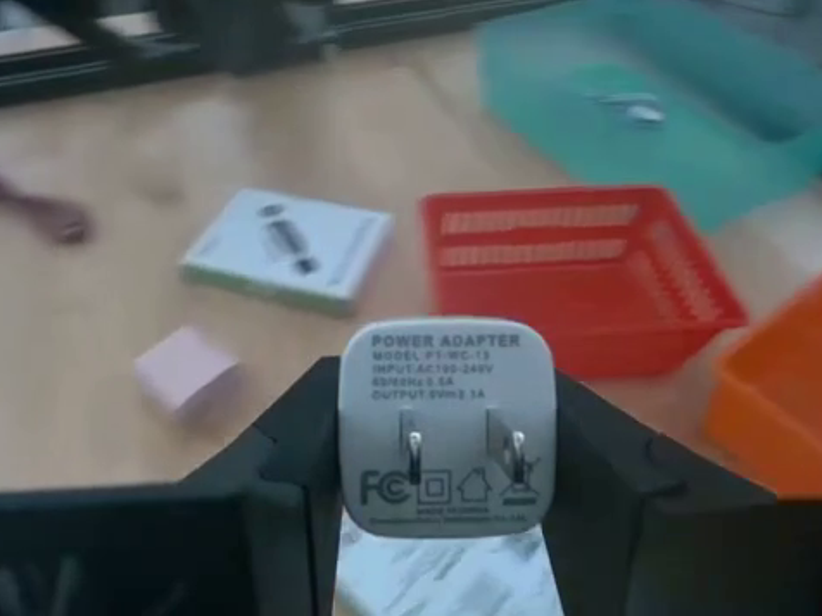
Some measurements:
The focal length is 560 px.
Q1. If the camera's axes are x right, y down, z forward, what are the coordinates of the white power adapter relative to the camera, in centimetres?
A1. (0.8, 1.8, 8.0)

